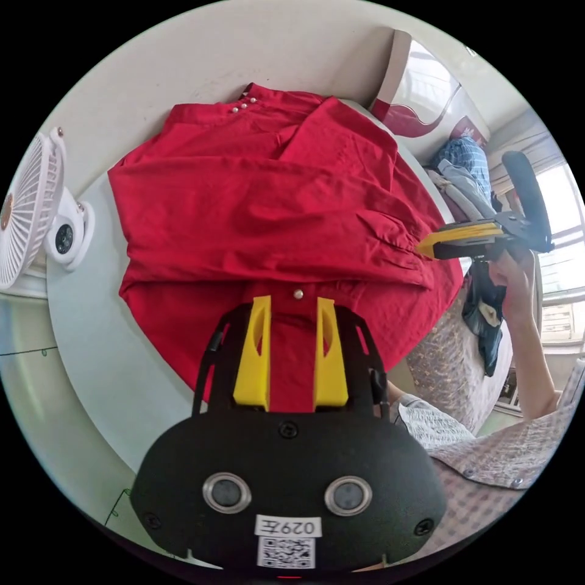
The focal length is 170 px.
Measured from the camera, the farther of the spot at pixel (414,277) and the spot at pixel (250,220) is the spot at pixel (414,277).
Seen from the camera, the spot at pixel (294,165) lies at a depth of 183 mm.
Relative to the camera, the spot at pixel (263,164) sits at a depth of 177 mm.
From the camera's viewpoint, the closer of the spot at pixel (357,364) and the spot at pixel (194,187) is the spot at pixel (357,364).
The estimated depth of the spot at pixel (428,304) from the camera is 216 mm.
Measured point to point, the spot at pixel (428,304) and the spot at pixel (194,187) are 363 mm apart.
